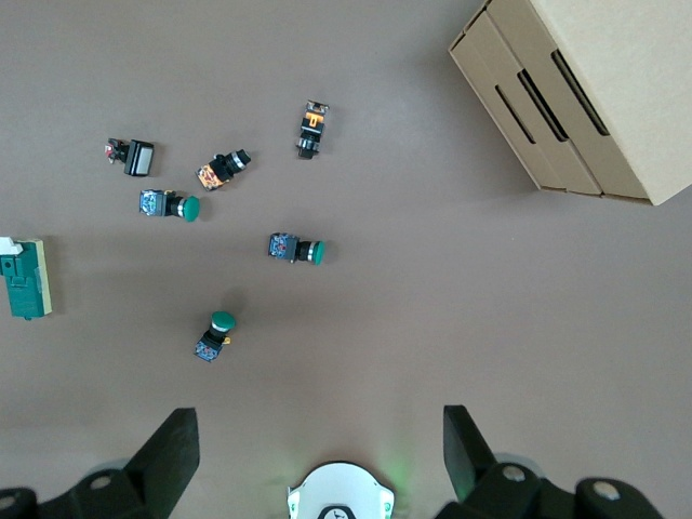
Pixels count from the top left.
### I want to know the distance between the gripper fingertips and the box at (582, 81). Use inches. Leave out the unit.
14.0

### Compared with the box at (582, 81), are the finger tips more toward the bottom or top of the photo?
bottom

